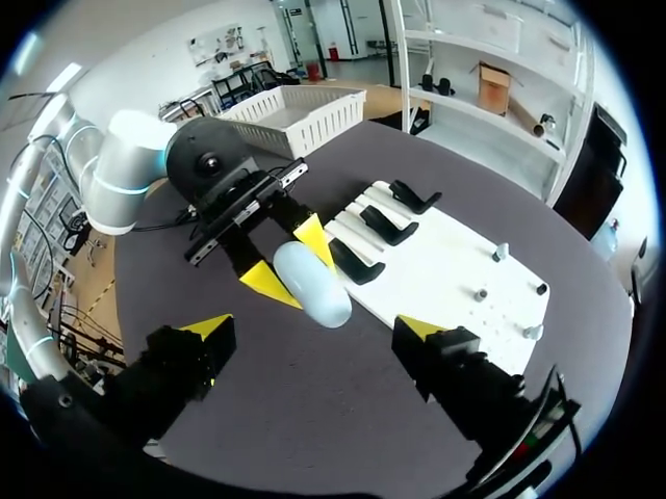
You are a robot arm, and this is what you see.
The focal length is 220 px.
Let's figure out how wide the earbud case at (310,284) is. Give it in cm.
2.3 centimetres
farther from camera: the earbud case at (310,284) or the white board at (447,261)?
the white board
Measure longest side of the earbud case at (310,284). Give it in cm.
5.2 centimetres
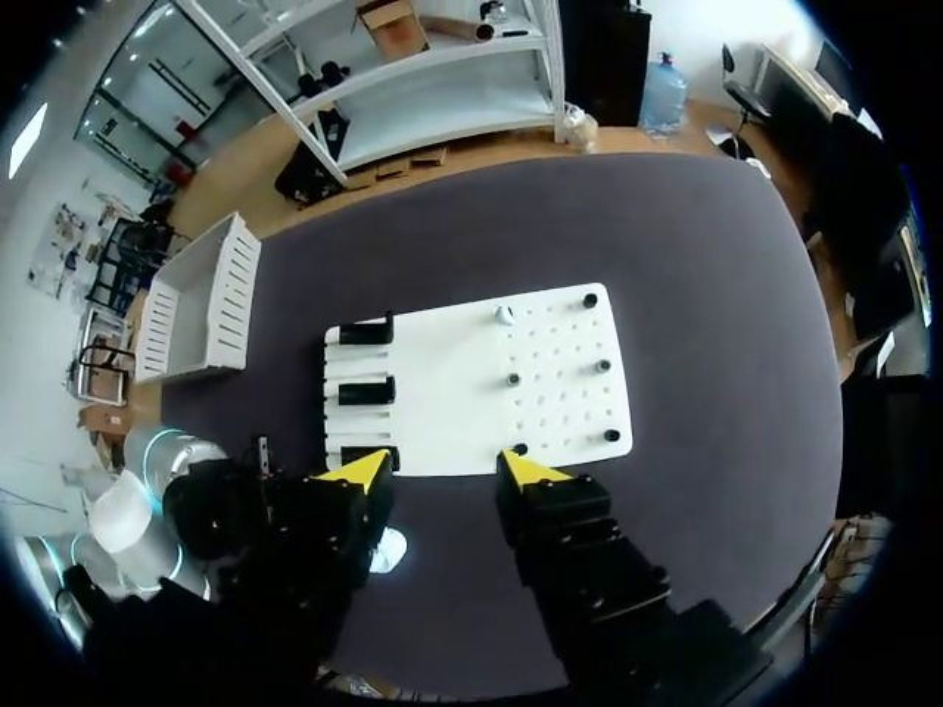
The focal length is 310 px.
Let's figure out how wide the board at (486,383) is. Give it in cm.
15.9 centimetres
